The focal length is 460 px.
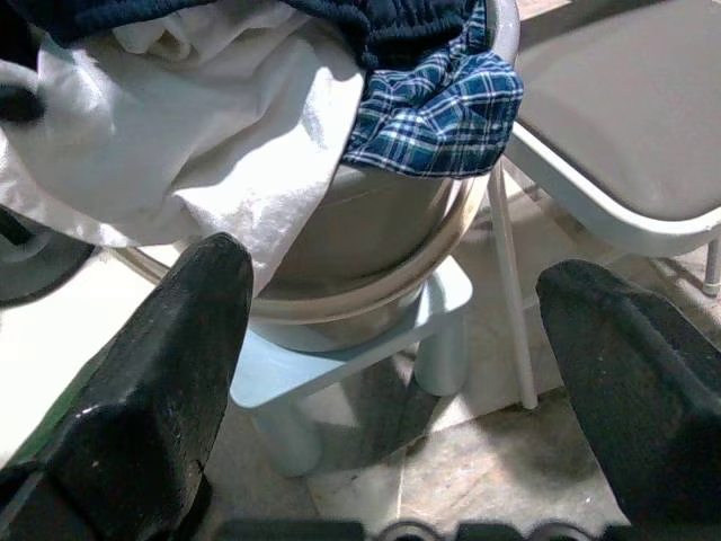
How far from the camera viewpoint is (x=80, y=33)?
0.529 feet

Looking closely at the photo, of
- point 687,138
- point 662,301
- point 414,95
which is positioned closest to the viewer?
point 662,301

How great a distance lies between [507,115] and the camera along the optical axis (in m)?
0.23

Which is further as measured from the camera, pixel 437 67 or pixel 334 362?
pixel 334 362

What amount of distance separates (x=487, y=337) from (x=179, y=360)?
0.79 m

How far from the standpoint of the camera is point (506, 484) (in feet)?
2.24

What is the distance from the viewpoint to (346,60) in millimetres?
232

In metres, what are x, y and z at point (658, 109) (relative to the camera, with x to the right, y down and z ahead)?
(0.318, -0.168, 0.484)

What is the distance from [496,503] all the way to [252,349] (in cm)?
44.1

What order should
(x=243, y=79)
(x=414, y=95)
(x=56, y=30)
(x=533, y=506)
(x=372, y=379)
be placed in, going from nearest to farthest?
(x=56, y=30) → (x=243, y=79) → (x=414, y=95) → (x=533, y=506) → (x=372, y=379)

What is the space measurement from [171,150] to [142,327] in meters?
0.14

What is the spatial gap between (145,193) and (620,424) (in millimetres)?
186

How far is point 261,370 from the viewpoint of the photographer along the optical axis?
0.49 m

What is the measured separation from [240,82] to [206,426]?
0.552 ft

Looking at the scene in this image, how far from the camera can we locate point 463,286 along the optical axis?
527mm

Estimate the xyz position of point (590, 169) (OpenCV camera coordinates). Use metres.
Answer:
(0.224, -0.094, 0.441)

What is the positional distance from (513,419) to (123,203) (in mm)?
696

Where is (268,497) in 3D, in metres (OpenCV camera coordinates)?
(-0.141, 0.354, 0.695)

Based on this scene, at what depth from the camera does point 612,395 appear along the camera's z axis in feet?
0.24

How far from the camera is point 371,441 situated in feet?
2.39

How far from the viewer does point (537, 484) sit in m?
0.68

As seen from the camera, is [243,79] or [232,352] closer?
[232,352]

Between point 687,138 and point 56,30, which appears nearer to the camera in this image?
point 56,30
